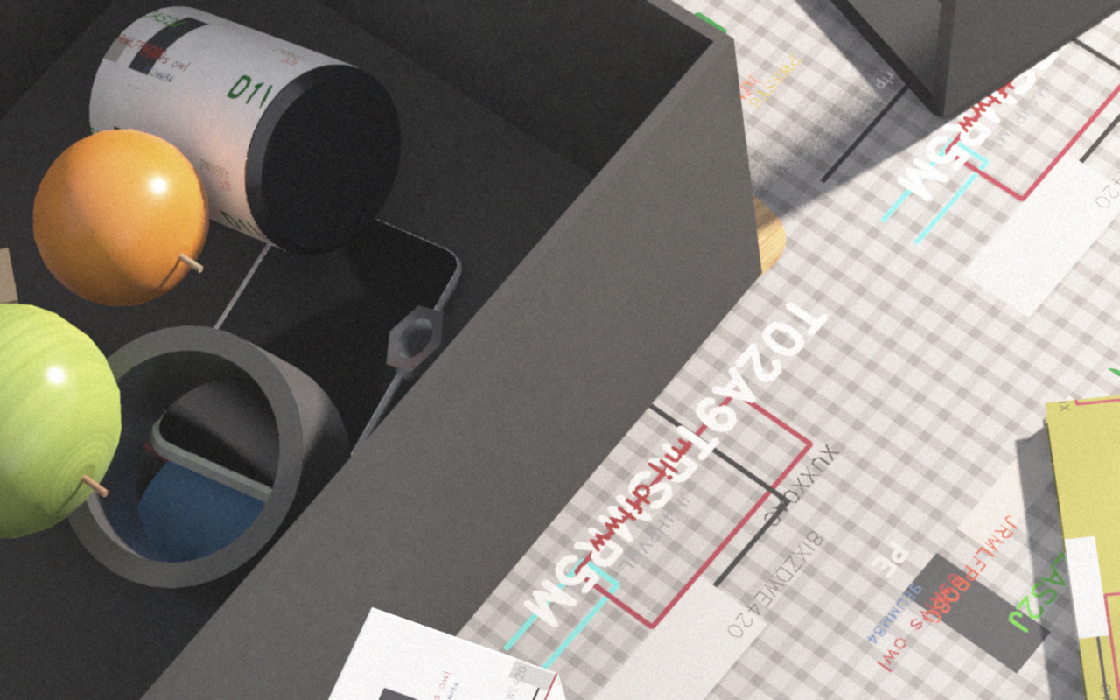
Report the point-to-point distance between the can at (x=256, y=125) and the phone at (x=317, y=337). Use meters.
=> 0.09 m
Estimate how far from the lens the phone at (x=317, y=337) is. Use meters.
=> 1.40 m
I want to know how far point (x=884, y=7) is from the camera. Use meters.
=> 1.47 m
I want to know how far the nut at (x=420, y=341) is from the camera. Use meters.
=> 1.40 m
distance camera the can at (x=256, y=125)
Use meters.
=> 1.36 m
